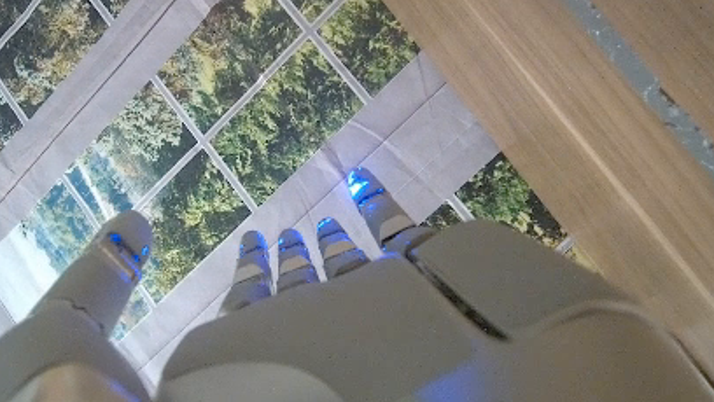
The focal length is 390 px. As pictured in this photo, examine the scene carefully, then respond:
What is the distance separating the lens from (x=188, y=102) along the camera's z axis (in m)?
0.513

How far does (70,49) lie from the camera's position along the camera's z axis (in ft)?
1.677

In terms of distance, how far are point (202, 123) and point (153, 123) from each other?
75 mm

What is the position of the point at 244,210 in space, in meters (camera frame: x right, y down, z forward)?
(-0.156, 0.012, 0.517)

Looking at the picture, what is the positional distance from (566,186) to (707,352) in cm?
17.5

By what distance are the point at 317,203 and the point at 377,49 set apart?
19.9cm

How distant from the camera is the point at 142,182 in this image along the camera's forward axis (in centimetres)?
51.5

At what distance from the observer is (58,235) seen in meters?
0.517

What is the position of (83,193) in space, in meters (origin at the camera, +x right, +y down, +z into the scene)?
(-0.406, -0.010, 0.516)

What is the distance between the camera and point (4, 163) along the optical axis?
51.6 cm

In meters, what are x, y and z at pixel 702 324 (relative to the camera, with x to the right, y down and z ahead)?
(0.283, 0.094, 0.398)

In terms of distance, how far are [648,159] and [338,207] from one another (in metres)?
0.307

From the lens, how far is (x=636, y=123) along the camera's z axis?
0.931 ft

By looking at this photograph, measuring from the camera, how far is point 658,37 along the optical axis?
0.224 m

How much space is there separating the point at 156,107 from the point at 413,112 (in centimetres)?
35.3

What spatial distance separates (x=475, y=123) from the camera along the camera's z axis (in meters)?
0.522

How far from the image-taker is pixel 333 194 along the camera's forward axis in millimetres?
518

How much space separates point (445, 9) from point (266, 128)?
252 millimetres
